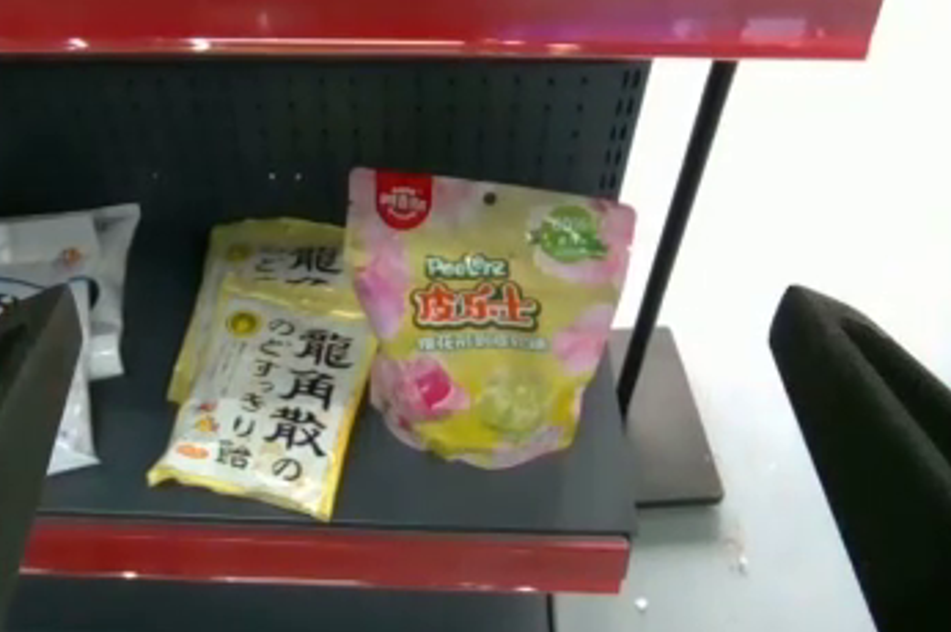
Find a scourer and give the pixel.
I can't answer that: there isn't a scourer in the photo.
